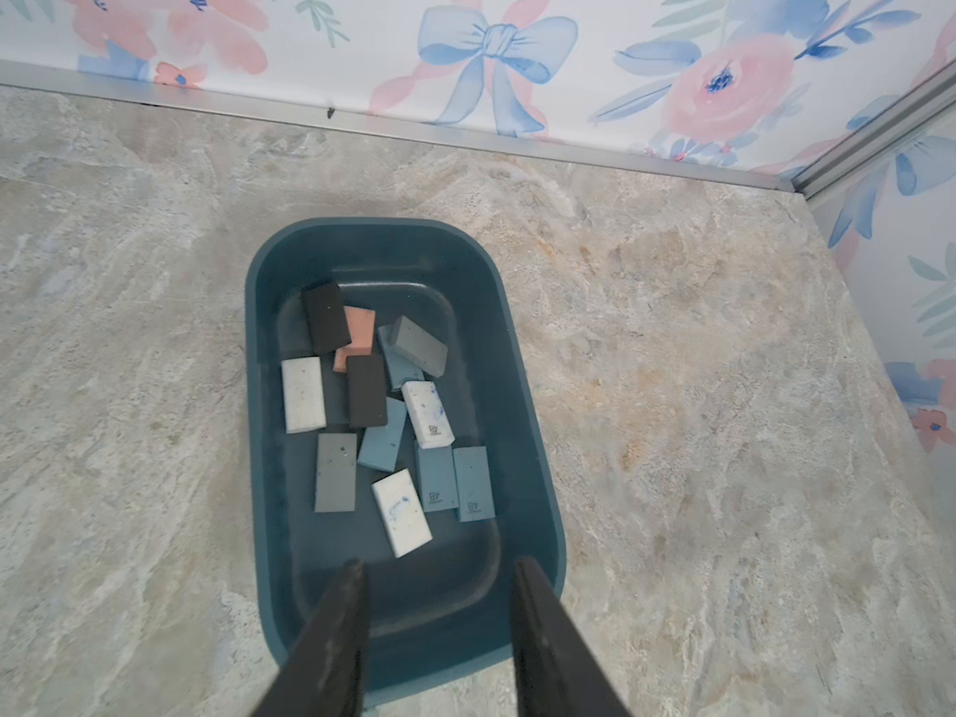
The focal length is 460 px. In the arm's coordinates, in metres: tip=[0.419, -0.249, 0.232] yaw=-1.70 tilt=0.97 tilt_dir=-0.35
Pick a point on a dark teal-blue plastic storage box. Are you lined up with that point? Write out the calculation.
Dark teal-blue plastic storage box: at (263, 352)
Going straight down, the gripper lands at: (335, 569)
Error right in the image: about -0.057 m
Error up in the image: about 0.105 m
Image right, in the arm's axes = (cos(yaw), sin(yaw)) = (cos(-1.70), sin(-1.70)) = (-0.129, -0.992)
Image up, in the arm's axes = (-sin(yaw), cos(yaw)) = (0.992, -0.129)
Move = error right * image right + error up * image up = -0.057 * (-0.129, -0.992) + 0.105 * (0.992, -0.129) = (0.112, 0.043) m
Target = tip + move = (0.419, -0.249) + (0.112, 0.043) = (0.531, -0.206) m
Distance to move = sqrt(0.112^2 + 0.043^2) = 0.120 m
Lined up (within 0.02 m)? 0.120 >= 0.02, so no
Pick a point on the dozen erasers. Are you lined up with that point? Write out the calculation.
Dozen erasers: at (400, 512)
Going straight down, the gripper lands at: (335, 569)
Error right in the image: about 0.035 m
Error up in the image: about 0.030 m
Image right, in the arm's axes = (cos(yaw), sin(yaw)) = (cos(-1.70), sin(-1.70)) = (-0.129, -0.992)
Image up, in the arm's axes = (-sin(yaw), cos(yaw)) = (0.992, -0.129)
Move = error right * image right + error up * image up = 0.035 * (-0.129, -0.992) + 0.030 * (0.992, -0.129) = (0.025, -0.039) m
Target = tip + move = (0.419, -0.249) + (0.025, -0.039) = (0.444, -0.288) m
Distance to move = sqrt(0.025^2 + (-0.039)^2) = 0.046 m
Lined up (within 0.02 m)? 0.046 >= 0.02, so no
